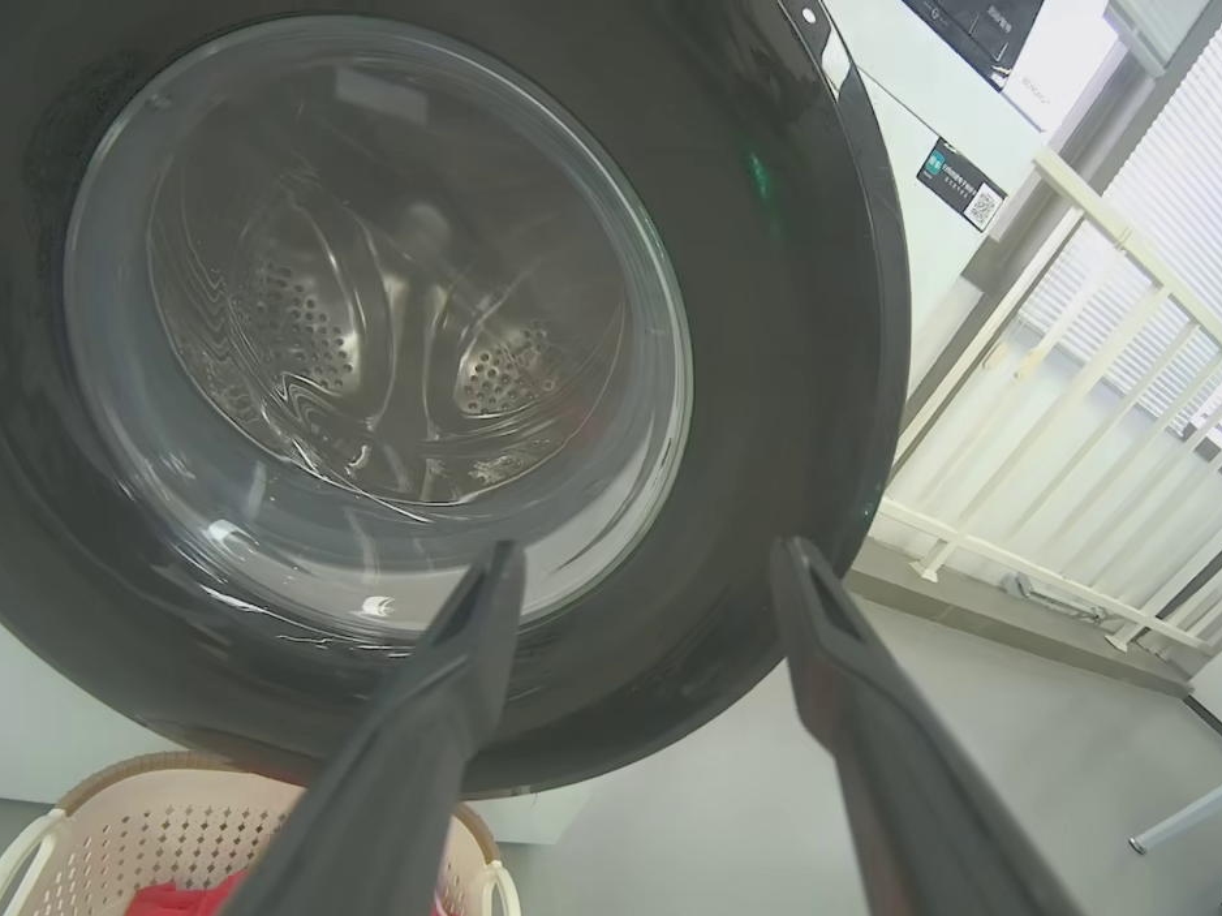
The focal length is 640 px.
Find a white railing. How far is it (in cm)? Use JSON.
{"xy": [1122, 532], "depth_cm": 187.4}
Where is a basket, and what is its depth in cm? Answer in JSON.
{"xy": [167, 818], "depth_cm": 41.9}
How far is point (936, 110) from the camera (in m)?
0.352
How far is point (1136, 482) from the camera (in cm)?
177.2
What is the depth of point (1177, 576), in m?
2.011
